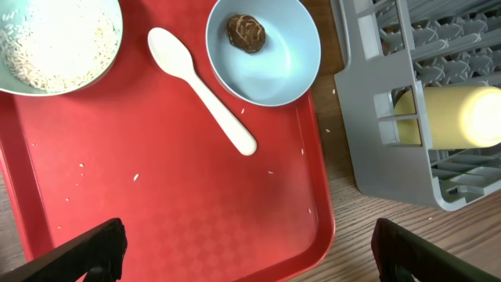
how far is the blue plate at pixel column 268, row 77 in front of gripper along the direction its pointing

It's 22.3 cm.

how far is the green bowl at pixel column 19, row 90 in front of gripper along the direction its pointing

It's 12.1 cm.

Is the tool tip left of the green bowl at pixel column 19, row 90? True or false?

false

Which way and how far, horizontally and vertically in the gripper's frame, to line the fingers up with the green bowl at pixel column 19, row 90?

Go 17.8 cm to the left and 2.2 cm up.

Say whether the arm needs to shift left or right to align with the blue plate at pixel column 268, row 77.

I'd say right.

